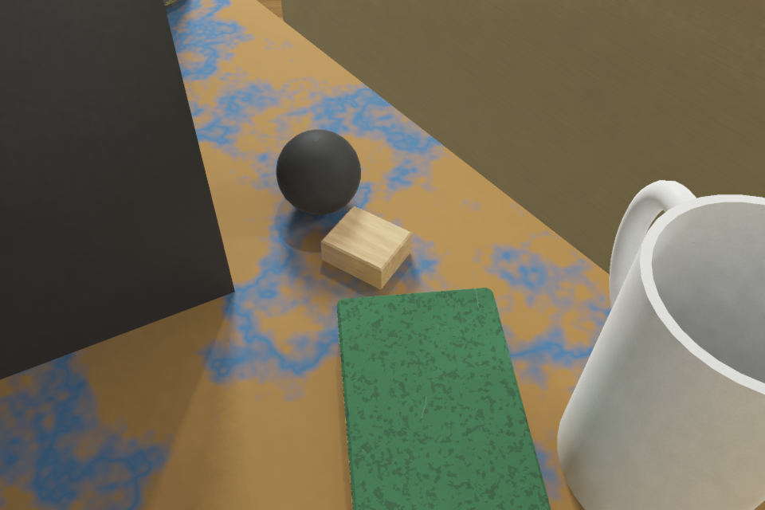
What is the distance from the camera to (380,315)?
26.2 centimetres

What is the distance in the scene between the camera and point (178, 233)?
0.855 feet

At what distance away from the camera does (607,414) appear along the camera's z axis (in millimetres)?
206

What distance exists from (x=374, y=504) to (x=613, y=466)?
2.97 inches

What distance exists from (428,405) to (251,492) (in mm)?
70

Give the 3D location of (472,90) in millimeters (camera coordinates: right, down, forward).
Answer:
(95, -173, 720)

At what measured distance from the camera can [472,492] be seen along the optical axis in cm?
21.8

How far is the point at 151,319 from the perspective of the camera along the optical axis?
288mm

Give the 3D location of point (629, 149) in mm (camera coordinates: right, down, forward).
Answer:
(214, -91, 590)

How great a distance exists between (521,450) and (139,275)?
0.516 feet

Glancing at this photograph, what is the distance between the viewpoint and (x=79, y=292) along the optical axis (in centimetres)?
25.8

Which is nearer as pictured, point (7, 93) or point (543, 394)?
point (7, 93)

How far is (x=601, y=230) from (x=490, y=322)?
44.4 cm

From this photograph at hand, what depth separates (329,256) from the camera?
307 millimetres

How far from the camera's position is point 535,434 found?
10.19 inches

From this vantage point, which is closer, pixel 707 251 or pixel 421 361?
pixel 707 251

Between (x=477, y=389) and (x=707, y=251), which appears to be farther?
(x=477, y=389)
